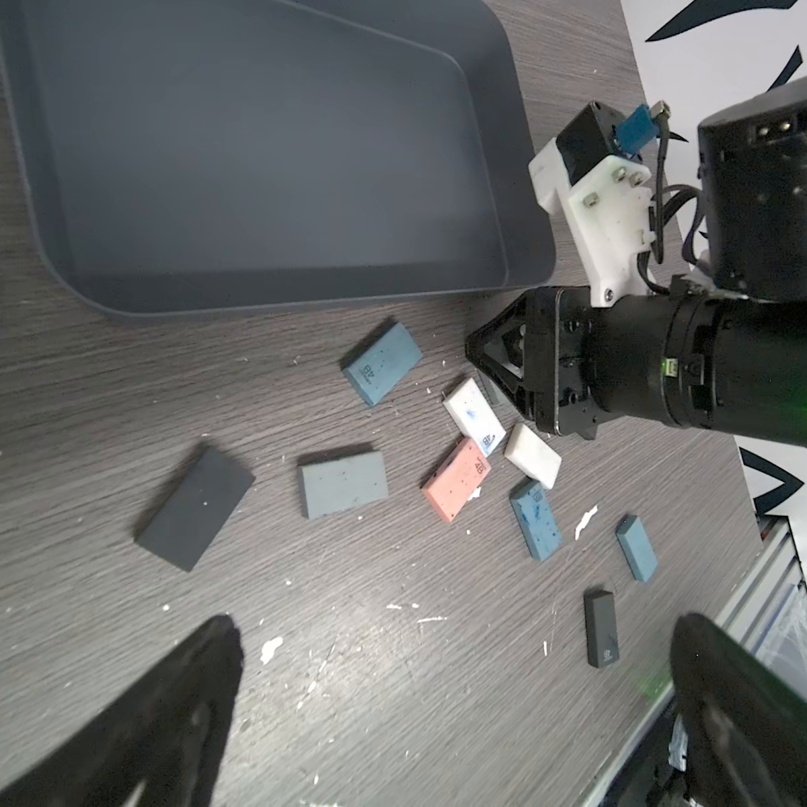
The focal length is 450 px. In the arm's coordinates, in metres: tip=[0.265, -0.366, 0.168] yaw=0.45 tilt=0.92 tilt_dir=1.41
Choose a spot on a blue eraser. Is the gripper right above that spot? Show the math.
Blue eraser: pixel (393, 354)
Going straight down, the gripper lands at: (256, 568)
Gap right in the picture ≈ 0.063 m
Gap up in the picture ≈ 0.107 m
Picture right, in the arm's axes = (cos(yaw), sin(yaw)) = (cos(0.45), sin(0.45)) = (0.900, 0.435)
Picture up, in the arm's axes = (-sin(yaw), cos(yaw)) = (-0.435, 0.900)
Move = gap right * picture right + gap up * picture up = 0.063 * (0.900, 0.435) + 0.107 * (-0.435, 0.900) = (0.010, 0.124) m
Goal = tip + move = (0.265, -0.366) + (0.010, 0.124) = (0.275, -0.242) m
Distance to move = sqrt(0.010^2 + 0.124^2) = 0.124 m
Lined up (within 0.02 m)? 0.124 >= 0.02, so no
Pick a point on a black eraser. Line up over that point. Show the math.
Black eraser: pixel (187, 522)
Going straight down, the gripper lands at: (256, 568)
Gap right in the picture ≈ -0.032 m
Gap up in the picture ≈ 0.021 m
Picture right, in the arm's axes = (cos(yaw), sin(yaw)) = (cos(0.45), sin(0.45)) = (0.900, 0.435)
Picture up, in the arm's axes = (-sin(yaw), cos(yaw)) = (-0.435, 0.900)
Move = gap right * picture right + gap up * picture up = -0.032 * (0.900, 0.435) + 0.021 * (-0.435, 0.900) = (-0.038, 0.005) m
Goal = tip + move = (0.265, -0.366) + (-0.038, 0.005) = (0.227, -0.361) m
Distance to move = sqrt((-0.038)^2 + 0.005^2) = 0.038 m
Already lined up (within 0.02 m)? 0.038 >= 0.02, so no
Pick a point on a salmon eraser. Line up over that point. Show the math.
Salmon eraser: pixel (465, 469)
Going straight down, the gripper lands at: (256, 568)
Gap right in the picture ≈ 0.117 m
Gap up in the picture ≈ 0.048 m
Picture right, in the arm's axes = (cos(yaw), sin(yaw)) = (cos(0.45), sin(0.45)) = (0.900, 0.435)
Picture up, in the arm's axes = (-sin(yaw), cos(yaw)) = (-0.435, 0.900)
Move = gap right * picture right + gap up * picture up = 0.117 * (0.900, 0.435) + 0.048 * (-0.435, 0.900) = (0.084, 0.094) m
Goal = tip + move = (0.265, -0.366) + (0.084, 0.094) = (0.349, -0.272) m
Distance to move = sqrt(0.084^2 + 0.094^2) = 0.126 m
Already lined up (within 0.02 m)? 0.126 >= 0.02, so no
